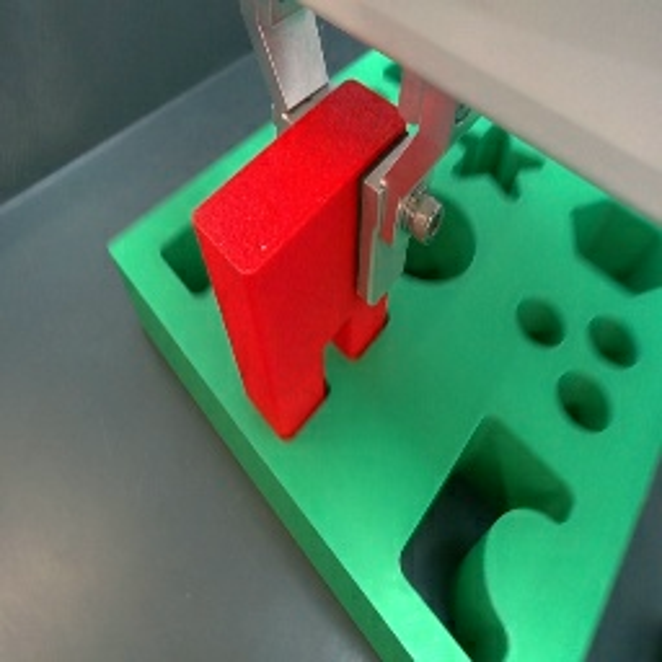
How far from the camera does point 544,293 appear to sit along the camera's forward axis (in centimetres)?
19.0

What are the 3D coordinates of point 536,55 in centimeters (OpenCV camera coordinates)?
(3.4, -3.3, 6.4)

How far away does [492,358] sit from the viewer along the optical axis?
0.570 feet

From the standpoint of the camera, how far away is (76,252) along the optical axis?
0.868ft

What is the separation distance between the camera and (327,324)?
0.140 m

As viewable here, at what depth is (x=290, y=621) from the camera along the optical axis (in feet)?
0.563

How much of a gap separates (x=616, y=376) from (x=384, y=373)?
0.100 m

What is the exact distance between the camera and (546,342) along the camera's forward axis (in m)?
0.193

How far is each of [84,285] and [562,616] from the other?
0.900 ft

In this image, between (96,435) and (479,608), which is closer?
(479,608)

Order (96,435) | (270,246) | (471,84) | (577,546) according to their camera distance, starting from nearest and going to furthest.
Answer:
1. (471,84)
2. (270,246)
3. (577,546)
4. (96,435)

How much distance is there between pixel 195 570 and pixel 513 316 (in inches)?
6.60

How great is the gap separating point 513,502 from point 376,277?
0.108 meters

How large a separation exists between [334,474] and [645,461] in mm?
119

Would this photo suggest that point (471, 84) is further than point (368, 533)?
No

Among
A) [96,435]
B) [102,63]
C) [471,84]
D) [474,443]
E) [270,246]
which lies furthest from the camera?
[102,63]

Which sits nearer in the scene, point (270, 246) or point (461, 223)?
point (270, 246)

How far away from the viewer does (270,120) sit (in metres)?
0.334

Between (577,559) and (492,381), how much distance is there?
56 mm

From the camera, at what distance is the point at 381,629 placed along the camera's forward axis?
138 millimetres

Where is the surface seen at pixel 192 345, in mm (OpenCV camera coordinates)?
(-57, 5, 174)

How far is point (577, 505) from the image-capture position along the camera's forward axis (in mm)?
146

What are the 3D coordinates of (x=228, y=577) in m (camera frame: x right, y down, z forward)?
(-0.042, 0.083, 0.179)
